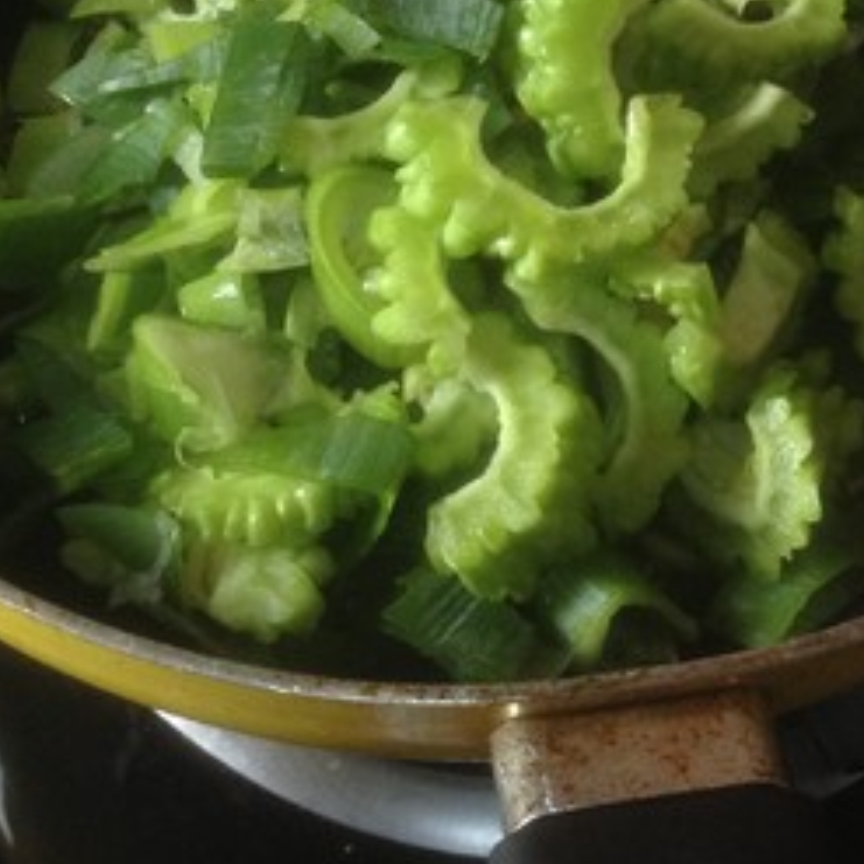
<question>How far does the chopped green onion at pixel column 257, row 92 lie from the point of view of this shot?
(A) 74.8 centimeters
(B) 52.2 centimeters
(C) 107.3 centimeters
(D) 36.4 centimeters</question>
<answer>(B) 52.2 centimeters</answer>
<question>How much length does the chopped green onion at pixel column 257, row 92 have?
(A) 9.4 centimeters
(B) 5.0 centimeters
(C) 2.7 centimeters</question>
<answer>(C) 2.7 centimeters</answer>
